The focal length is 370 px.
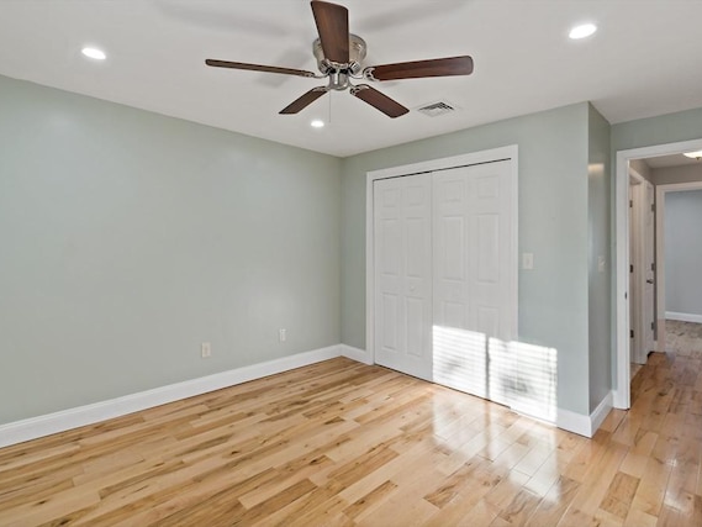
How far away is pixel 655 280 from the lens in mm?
4852

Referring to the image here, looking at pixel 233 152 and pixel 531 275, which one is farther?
pixel 233 152

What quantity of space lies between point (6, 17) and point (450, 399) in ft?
13.0

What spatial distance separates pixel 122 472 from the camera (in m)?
2.34

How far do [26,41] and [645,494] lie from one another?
172 inches

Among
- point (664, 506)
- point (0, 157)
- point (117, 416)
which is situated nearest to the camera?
point (664, 506)

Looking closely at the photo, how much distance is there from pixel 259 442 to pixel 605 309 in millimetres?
3050

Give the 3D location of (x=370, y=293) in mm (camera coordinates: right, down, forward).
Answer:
(243, 358, 4448)

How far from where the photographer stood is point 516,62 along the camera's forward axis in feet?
7.31

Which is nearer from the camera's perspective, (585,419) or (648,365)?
(585,419)

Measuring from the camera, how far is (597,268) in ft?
9.78

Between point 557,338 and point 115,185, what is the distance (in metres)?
3.80

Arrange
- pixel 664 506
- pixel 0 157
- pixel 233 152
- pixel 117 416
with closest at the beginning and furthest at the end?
pixel 664 506, pixel 0 157, pixel 117 416, pixel 233 152

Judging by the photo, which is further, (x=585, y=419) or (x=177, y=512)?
(x=585, y=419)

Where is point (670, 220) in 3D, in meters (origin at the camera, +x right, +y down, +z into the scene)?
(5.97, -0.81, 6.72)

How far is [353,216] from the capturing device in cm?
463

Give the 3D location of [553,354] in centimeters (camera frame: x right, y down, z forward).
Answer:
(165, 74, 295)

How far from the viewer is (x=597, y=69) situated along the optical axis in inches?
90.5

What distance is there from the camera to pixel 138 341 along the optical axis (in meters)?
3.19

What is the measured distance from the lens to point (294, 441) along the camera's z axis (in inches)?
106

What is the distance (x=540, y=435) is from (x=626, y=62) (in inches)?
102

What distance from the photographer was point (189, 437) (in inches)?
109

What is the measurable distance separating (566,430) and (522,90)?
8.49 feet
